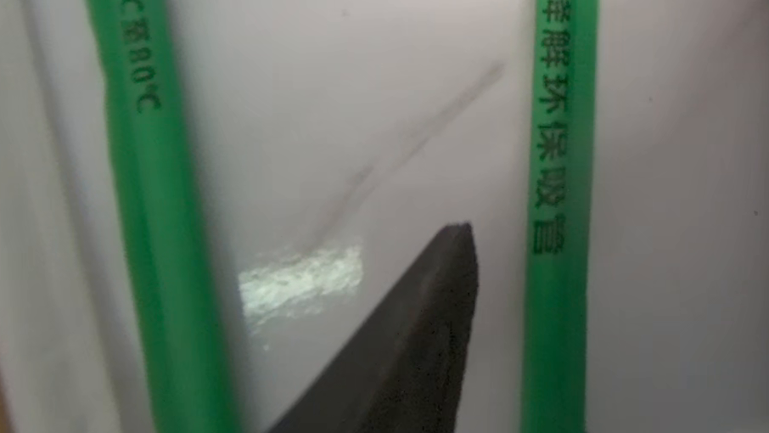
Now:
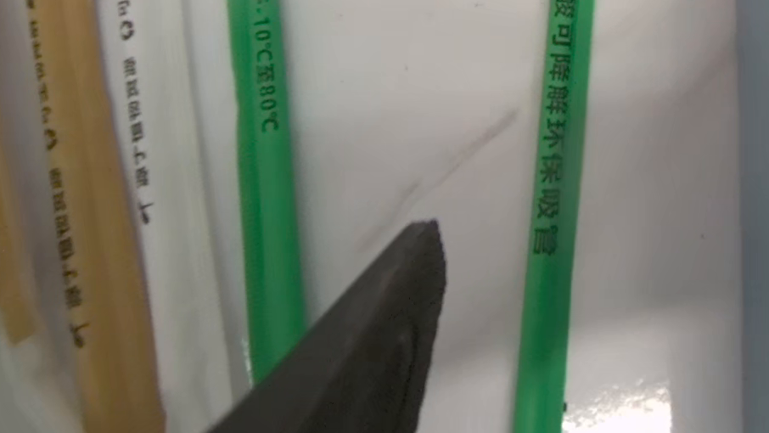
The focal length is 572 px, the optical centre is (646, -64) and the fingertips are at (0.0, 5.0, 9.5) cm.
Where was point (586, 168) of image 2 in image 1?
[599, 138]
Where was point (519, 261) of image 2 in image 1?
[515, 262]
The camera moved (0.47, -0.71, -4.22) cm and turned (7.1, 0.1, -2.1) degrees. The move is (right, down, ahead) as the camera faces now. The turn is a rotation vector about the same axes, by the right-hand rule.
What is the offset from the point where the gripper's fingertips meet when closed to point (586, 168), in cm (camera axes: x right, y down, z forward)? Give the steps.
Same point in image 1: (599, 138)
Lens distortion: small, but non-square pixels can throw off triangulation
Depth: about 14.5 cm
Right of the camera: about -1.5 cm
Down from the camera: about 5.5 cm
Offset = (right, down, depth) - fingertips = (-1.5, 5.5, 14.5) - (0.0, 5.0, 9.5) = (-1.5, 0.5, 5.0) cm
Would the fingertips close on that exact spot? no
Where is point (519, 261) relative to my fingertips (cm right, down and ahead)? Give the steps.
Same point in image 1: (515, 262)
Lens distortion: small
With the camera's turn undone = (515, 262) rotated by (-7.1, -0.1, 2.1) degrees = (489, 358)
Parallax in y = 358 - 261 = 97 px
Pixels from centre = 358 - (-64) = 422 px
Depth = (focal length * move down - pixels from centre * move ahead) / parallax = (572 * (-0.71) - 422 * (-4.22)) / 97 = (-406.12 - (-1780.84)) / 97 = 1374.72 / 97 = 14.2 cm
Right of the camera: about -3.1 cm
Down from the camera: about 7.6 cm
Offset = (right, down, depth) - fingertips = (-3.1, 7.6, 14.2) - (0.0, 5.0, 9.5) = (-3.1, 2.6, 4.7) cm
Would the fingertips close on that exact spot? no
